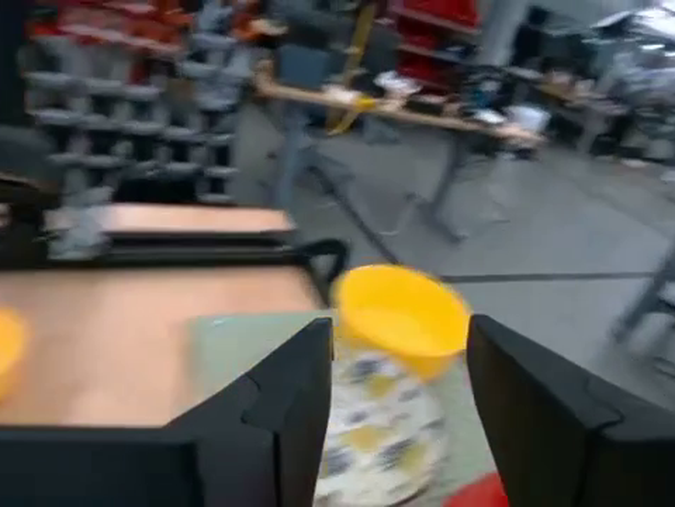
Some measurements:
Input: Which is nearest the camera out of the point at (x=533, y=138) and the point at (x=575, y=124)? Return JSON.
Output: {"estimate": "point at (x=533, y=138)"}
Input: How far is the point at (x=533, y=138) to the point at (x=197, y=49) (feet)? Round it. Return JSON.
Output: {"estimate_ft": 7}
Input: Is the point at (x=203, y=195) at a shallower depth than the point at (x=605, y=106)? Return JSON.
Output: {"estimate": true}
Input: Which is the more distant of the point at (x=262, y=375) and the point at (x=197, y=49)? Return JSON.
Output: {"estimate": "point at (x=197, y=49)"}
